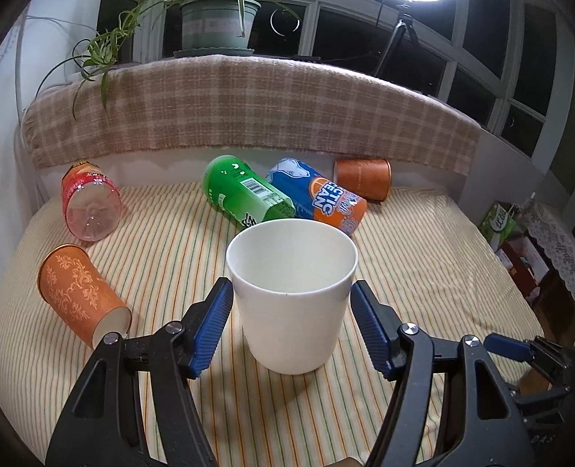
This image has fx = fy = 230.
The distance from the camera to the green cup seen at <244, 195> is 9.4 inches.
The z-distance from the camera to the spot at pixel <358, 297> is 4.1 inches.
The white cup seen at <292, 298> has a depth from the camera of 3.9 inches.
